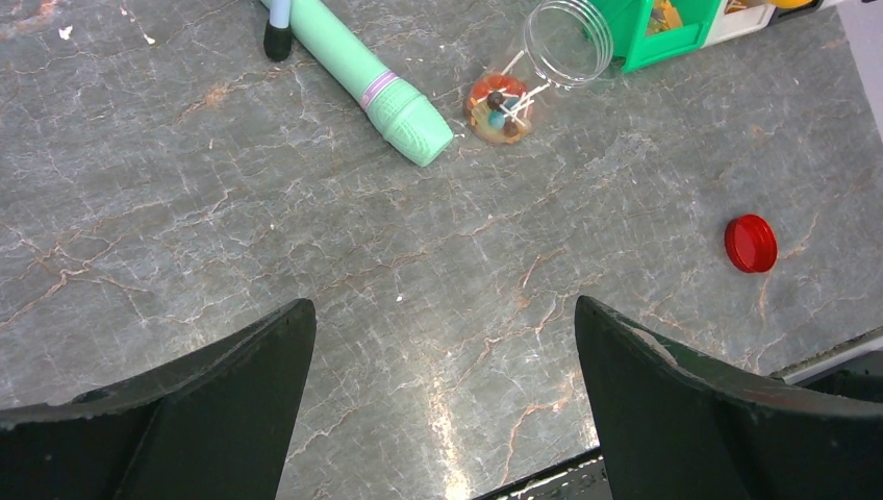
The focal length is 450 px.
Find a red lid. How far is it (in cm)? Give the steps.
Position in the image: (749, 239)
Endpoints: (751, 215), (751, 272)
Apparent span = 272 − 215 = 57 px
Real span ≈ 6.2 cm
Depth = focal length × real span ÷ apparent span = 450 × 6.2 ÷ 57 = 48.9 cm
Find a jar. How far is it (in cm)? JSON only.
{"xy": [556, 57], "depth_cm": 30.2}
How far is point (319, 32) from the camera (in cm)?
32.9
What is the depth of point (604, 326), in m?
0.12
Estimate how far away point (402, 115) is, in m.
0.33
